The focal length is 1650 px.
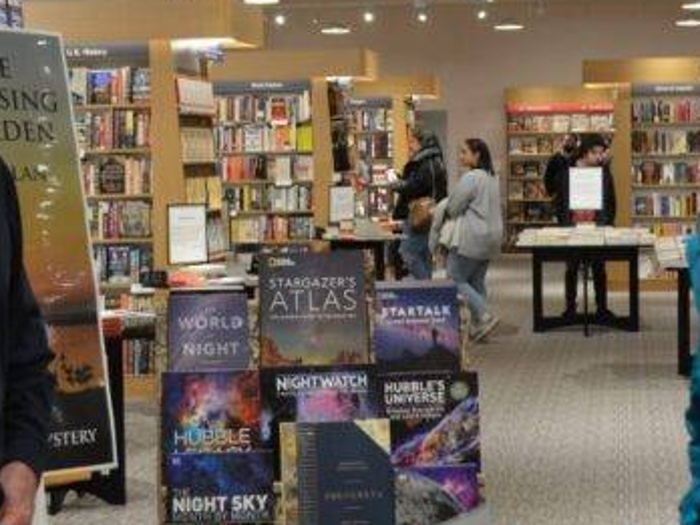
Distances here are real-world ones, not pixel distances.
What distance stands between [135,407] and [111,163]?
2209 mm

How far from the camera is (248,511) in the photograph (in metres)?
4.37

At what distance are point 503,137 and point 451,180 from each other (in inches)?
51.8

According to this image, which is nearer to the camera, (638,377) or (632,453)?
(632,453)

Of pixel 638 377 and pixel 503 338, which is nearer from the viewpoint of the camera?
pixel 638 377

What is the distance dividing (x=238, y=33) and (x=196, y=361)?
8.16 m

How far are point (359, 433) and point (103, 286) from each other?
5.95m

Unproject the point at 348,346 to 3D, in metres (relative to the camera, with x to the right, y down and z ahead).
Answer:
(0.00, 0.22, 4.40)

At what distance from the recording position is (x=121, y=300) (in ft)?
33.0

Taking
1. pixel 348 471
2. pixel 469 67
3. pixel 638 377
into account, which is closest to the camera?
pixel 348 471

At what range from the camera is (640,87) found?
20.3m

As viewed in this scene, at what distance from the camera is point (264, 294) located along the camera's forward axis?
14.3ft

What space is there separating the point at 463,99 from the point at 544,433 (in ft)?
67.3

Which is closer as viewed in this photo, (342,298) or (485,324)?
(342,298)

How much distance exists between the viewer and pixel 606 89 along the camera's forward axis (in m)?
25.1

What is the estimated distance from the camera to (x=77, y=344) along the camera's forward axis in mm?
4545

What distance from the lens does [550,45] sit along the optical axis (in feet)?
96.1

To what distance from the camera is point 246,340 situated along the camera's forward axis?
4401mm

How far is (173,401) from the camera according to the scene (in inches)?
171

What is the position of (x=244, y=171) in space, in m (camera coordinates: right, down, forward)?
(-1.08, -0.93, 16.85)

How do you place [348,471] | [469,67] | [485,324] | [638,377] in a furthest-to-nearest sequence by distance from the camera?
[469,67], [485,324], [638,377], [348,471]

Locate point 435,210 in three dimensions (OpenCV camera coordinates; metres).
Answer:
(0.75, -0.46, 14.59)

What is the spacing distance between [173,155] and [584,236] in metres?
4.08
